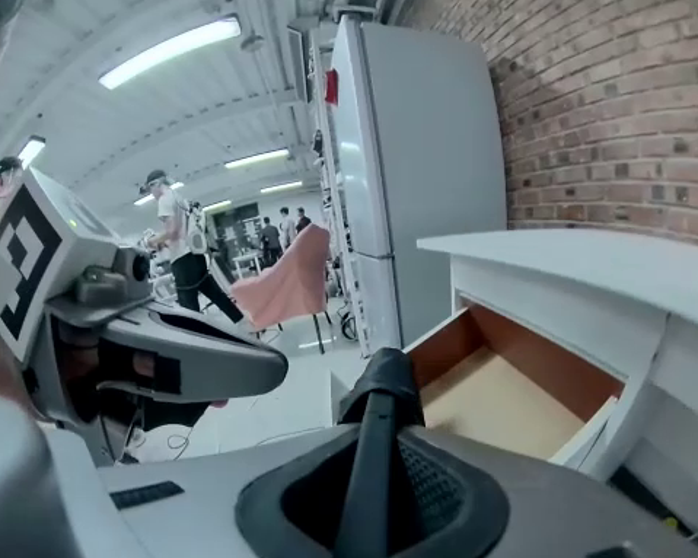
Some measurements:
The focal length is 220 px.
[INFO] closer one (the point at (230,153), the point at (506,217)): point at (506,217)
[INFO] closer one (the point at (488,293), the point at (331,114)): point at (488,293)
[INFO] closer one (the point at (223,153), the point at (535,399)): point at (535,399)
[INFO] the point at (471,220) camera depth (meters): 0.704
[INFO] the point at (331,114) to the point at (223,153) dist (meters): 3.581
